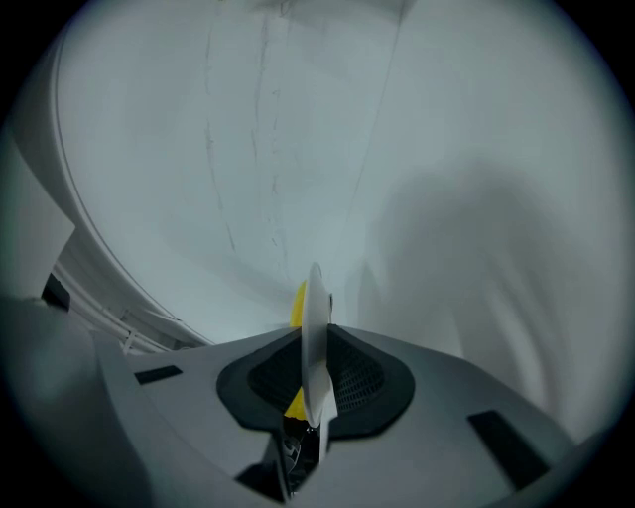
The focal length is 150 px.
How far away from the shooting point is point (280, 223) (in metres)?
0.363

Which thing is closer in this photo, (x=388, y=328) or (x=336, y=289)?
(x=388, y=328)

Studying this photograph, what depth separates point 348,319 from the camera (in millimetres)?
257

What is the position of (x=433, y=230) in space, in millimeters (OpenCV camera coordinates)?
(85, -16, 95)

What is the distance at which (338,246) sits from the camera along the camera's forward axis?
400mm

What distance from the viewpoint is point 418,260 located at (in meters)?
0.110

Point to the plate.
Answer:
(314, 308)

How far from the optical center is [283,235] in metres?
0.390

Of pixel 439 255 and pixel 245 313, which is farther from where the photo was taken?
pixel 245 313

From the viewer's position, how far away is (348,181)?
0.927 feet

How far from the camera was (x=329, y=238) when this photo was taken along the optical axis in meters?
0.388

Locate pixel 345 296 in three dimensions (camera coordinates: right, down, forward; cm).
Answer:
(5.3, 8.7, 29.0)

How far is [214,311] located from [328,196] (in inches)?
40.64

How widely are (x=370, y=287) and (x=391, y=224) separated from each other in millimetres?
86

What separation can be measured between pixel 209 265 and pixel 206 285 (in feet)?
0.640

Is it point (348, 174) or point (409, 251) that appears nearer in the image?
point (409, 251)

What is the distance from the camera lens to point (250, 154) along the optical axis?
249mm

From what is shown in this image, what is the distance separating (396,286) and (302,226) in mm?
276
